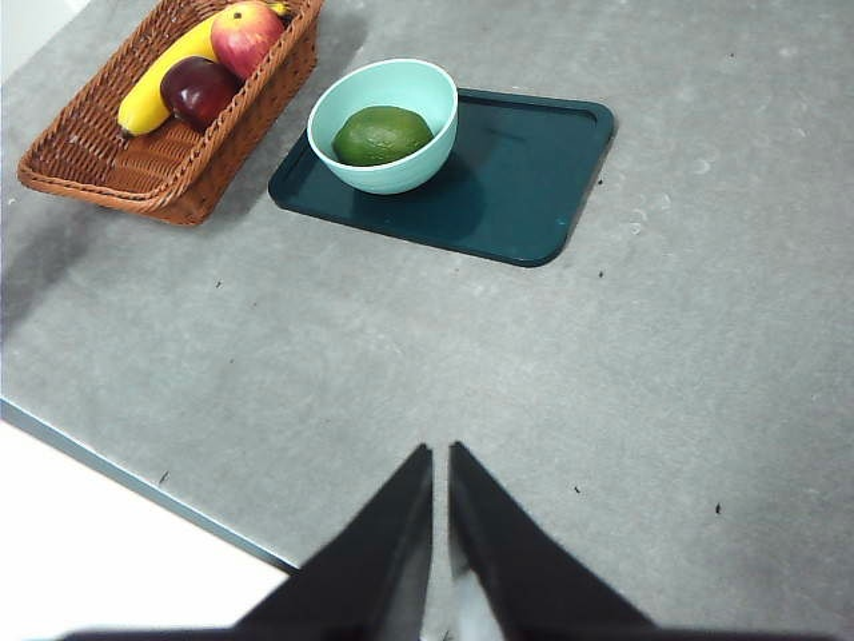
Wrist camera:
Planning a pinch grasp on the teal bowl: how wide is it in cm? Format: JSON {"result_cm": 12.3}
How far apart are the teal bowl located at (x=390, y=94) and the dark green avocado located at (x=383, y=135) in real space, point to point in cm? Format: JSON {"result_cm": 6.4}
